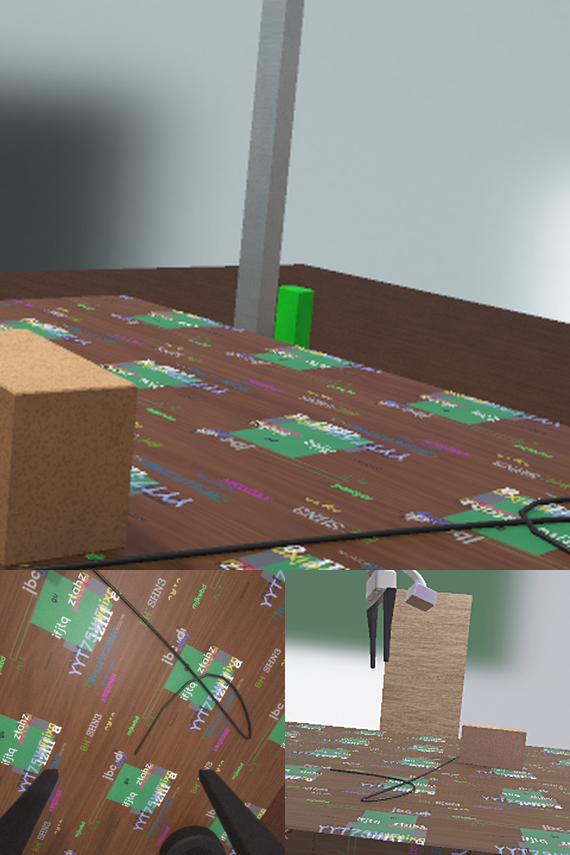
> Assess if the surface at [71, 814] is at a larger distance from the camera than the surface at [58, 707]. True or false?
true
> how far between the surface at [272, 694] and the surface at [58, 707]
25.5 centimetres
> What distance separates the surface at [272, 694] from the camera?
29.6 centimetres
> Work out how far the surface at [172, 725] is from the camera's viewpoint.
28.3 centimetres
> Quick one: depth of the surface at [273, 818]?
125.8 centimetres
> Tell me the distance between the surface at [71, 814] and the surface at [246, 727].
24.5 centimetres
